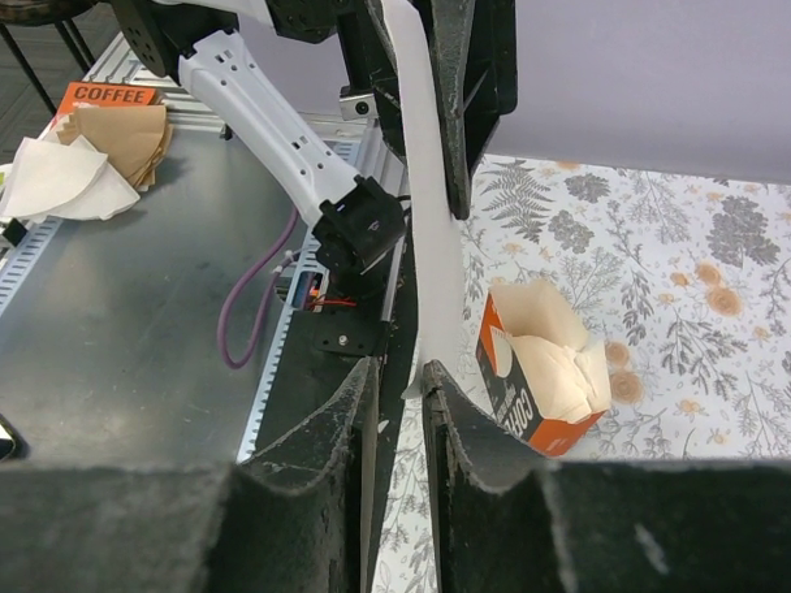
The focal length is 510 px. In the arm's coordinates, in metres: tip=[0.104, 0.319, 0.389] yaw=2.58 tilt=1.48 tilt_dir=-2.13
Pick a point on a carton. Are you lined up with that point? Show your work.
Carton: at (543, 364)
Where the gripper would land, going straight down: (399, 560)
Gap right in the picture ≈ 0.130 m
Gap up in the picture ≈ 0.145 m
Picture right, in the arm's axes = (cos(yaw), sin(yaw)) = (cos(2.58), sin(2.58)) = (-0.846, 0.533)
Picture up, in the arm's axes = (-sin(yaw), cos(yaw)) = (-0.533, -0.846)
Move = gap right * picture right + gap up * picture up = 0.130 * (-0.846, 0.533) + 0.145 * (-0.533, -0.846) = (-0.187, -0.053) m
New position = tip + move = (0.104, 0.319) + (-0.187, -0.053) = (-0.083, 0.266) m
Length of the move = sqrt((-0.187)^2 + (-0.053)^2) = 0.194 m
Lined up (within 0.02 m)? 0.194 >= 0.02, so no
